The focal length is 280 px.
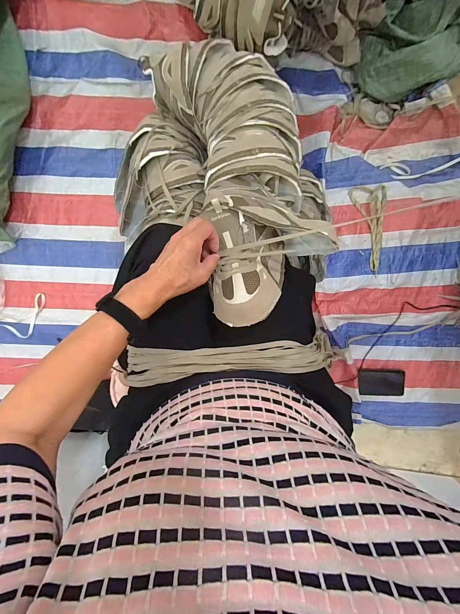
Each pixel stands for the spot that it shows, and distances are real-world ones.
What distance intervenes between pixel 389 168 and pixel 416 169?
71mm

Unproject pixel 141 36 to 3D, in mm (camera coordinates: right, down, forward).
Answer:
(-214, -658, 679)

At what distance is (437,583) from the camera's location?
0.156m

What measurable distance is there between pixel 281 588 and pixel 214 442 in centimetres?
11.6

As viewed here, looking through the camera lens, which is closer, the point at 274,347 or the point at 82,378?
the point at 82,378

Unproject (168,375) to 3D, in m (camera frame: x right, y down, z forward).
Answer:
(-0.092, 0.102, 0.417)

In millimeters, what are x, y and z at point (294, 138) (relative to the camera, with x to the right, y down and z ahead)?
(111, -291, 480)

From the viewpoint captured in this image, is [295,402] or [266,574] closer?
[266,574]

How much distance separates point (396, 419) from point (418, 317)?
29.7 centimetres

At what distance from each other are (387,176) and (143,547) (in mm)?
851

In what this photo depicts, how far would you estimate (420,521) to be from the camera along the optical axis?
180mm

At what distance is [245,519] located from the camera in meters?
0.187

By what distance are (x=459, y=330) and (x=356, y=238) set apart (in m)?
0.377

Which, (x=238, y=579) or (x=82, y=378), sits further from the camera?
(x=82, y=378)

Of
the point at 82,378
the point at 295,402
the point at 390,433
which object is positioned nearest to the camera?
the point at 82,378

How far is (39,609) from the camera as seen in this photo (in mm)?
149

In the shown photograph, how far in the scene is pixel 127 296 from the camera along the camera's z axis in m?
0.342

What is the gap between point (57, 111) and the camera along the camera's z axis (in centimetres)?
71.8

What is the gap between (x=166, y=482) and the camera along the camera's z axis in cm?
20.4

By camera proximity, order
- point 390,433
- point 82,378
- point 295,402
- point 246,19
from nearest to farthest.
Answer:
point 82,378, point 295,402, point 246,19, point 390,433

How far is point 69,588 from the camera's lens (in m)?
0.158

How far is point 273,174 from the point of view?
0.464 m

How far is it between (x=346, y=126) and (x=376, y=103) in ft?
0.307
